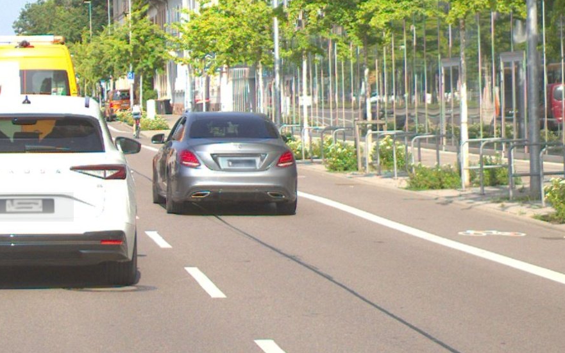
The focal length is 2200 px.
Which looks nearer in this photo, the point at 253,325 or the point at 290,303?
the point at 253,325

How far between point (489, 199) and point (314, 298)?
18177mm

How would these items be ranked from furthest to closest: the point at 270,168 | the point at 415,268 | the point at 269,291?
the point at 270,168
the point at 415,268
the point at 269,291

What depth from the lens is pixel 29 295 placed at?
18.9 meters

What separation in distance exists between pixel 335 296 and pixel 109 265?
103 inches

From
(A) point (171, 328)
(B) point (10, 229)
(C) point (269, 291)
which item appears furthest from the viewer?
(C) point (269, 291)

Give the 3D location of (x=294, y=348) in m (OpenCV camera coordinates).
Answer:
(0.08, 1.15, 14.88)

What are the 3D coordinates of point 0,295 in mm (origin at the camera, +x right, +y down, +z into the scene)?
(-2422, 1012, 18827)

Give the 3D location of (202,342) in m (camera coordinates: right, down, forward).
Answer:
(-0.55, 1.14, 15.19)

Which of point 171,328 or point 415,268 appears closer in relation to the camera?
point 171,328

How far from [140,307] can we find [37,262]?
108cm

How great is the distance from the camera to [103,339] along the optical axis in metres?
15.4

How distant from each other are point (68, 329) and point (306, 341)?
2213mm

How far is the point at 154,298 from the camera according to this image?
59.1 feet

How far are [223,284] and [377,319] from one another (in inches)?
125

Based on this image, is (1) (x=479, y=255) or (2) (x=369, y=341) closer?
(2) (x=369, y=341)

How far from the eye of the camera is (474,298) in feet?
61.6

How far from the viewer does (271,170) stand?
2927 centimetres

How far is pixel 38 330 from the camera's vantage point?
16.0m

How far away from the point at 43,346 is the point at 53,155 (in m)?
2.50

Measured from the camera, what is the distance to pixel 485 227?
99.5 ft

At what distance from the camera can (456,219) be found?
31.8 meters

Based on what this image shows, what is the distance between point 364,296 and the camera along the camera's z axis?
61.9ft
